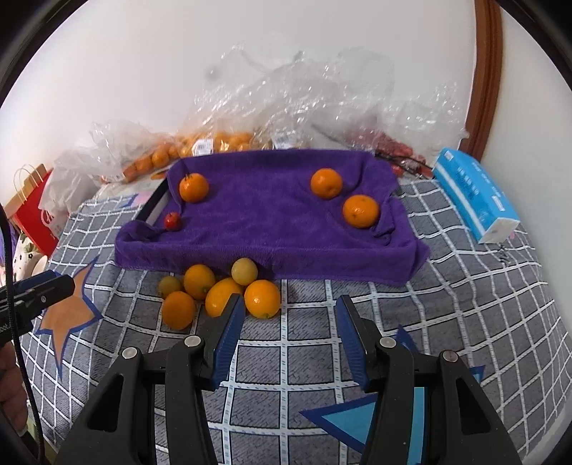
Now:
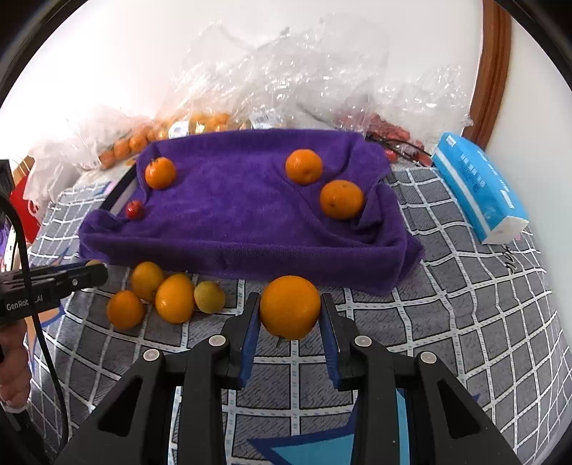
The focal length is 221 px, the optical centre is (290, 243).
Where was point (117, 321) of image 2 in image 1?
[170, 321]
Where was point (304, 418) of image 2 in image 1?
[345, 388]
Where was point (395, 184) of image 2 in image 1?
[402, 196]
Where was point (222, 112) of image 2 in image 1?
[243, 132]
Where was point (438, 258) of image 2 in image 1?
[441, 256]
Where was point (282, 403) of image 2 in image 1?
[327, 377]
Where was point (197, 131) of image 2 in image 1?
[221, 149]
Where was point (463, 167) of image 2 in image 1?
[460, 178]
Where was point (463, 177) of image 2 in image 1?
[460, 186]
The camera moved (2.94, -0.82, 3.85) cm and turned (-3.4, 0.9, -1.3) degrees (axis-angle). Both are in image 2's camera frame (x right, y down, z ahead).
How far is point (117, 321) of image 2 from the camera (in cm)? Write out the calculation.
Same point in image 1: (170, 321)
Lens distortion: too large to triangulate
Estimated depth ≈ 12.9 cm
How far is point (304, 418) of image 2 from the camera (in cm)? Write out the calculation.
Same point in image 1: (345, 388)
Lens distortion: too large to triangulate
Estimated depth ≈ 11.1 cm
